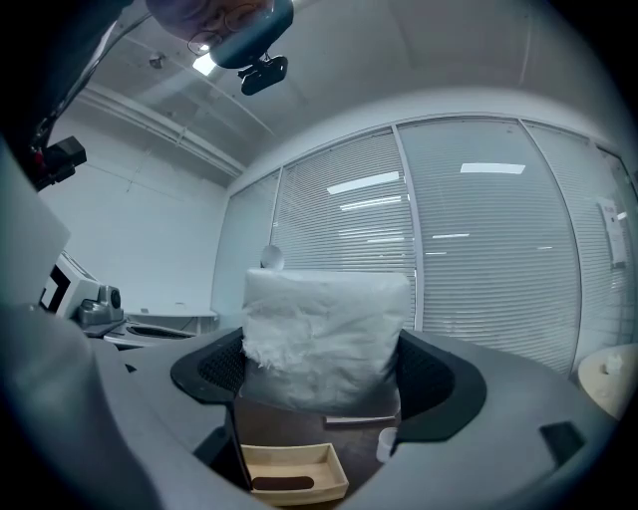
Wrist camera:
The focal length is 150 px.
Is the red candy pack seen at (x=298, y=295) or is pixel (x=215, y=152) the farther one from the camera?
I can't see the red candy pack here.
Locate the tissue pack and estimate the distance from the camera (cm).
(x=323, y=334), 6.4 centimeters
